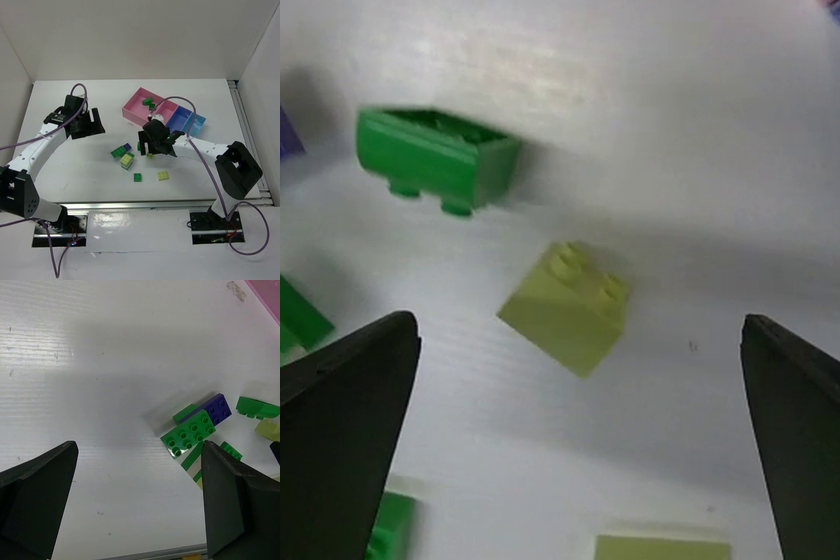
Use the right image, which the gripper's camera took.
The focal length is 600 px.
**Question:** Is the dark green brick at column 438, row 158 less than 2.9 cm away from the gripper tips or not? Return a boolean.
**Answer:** false

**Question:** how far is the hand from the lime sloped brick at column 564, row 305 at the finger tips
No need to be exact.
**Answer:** roughly 2 cm

